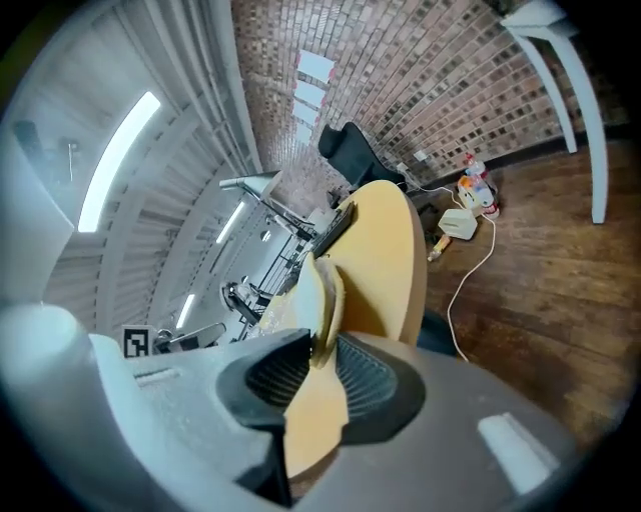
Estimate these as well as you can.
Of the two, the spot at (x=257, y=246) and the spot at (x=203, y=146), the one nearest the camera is the spot at (x=203, y=146).
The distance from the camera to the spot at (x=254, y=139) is 2.17m.
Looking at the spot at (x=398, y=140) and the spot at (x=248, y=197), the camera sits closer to the spot at (x=398, y=140).
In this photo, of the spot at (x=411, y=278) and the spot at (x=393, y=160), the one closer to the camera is the spot at (x=411, y=278).
